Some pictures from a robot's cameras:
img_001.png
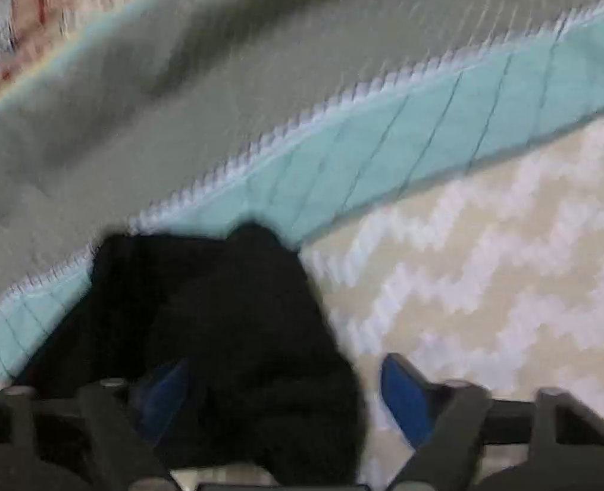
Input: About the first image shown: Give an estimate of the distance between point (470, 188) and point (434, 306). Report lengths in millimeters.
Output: 60
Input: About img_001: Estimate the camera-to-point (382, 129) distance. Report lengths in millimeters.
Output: 240
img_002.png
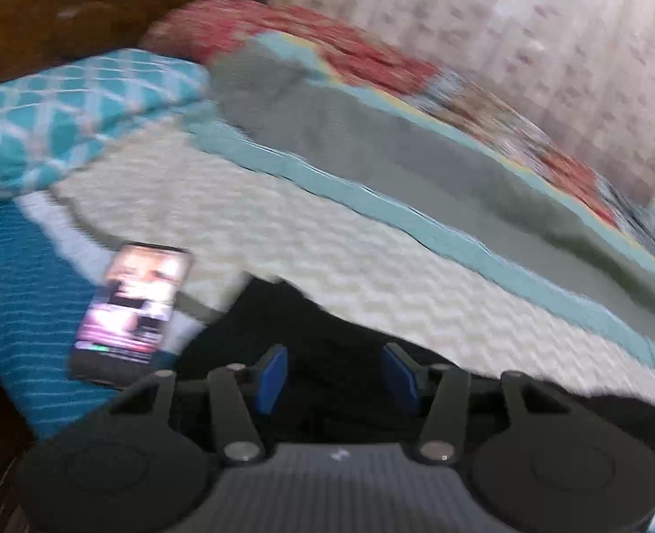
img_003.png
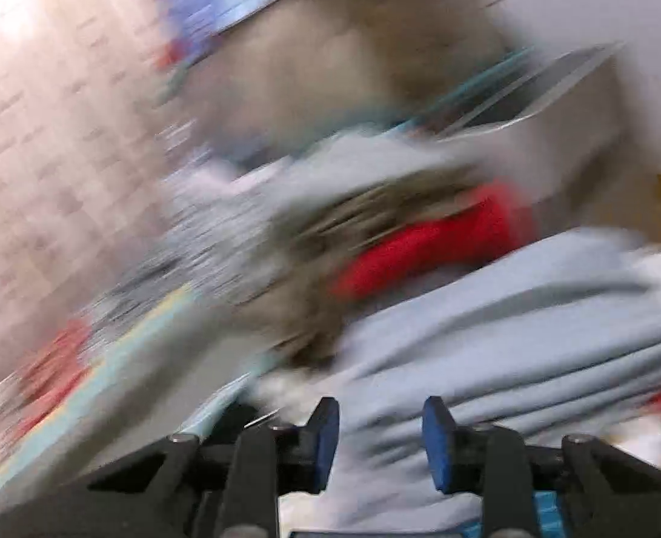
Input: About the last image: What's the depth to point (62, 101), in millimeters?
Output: 1244
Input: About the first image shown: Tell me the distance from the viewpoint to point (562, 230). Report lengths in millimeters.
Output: 160
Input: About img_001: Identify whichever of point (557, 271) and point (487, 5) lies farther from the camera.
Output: point (487, 5)
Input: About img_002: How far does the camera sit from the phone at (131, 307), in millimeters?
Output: 253
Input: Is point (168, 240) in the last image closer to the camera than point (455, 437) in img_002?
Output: nope
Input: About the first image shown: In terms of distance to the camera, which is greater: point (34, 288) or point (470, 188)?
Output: point (34, 288)
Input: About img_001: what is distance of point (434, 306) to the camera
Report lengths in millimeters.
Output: 170
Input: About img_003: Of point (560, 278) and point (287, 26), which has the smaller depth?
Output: point (560, 278)
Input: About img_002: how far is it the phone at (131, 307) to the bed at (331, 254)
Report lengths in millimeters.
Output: 224
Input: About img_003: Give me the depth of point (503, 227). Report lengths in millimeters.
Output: 470
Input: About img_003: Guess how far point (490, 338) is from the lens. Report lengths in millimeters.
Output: 308
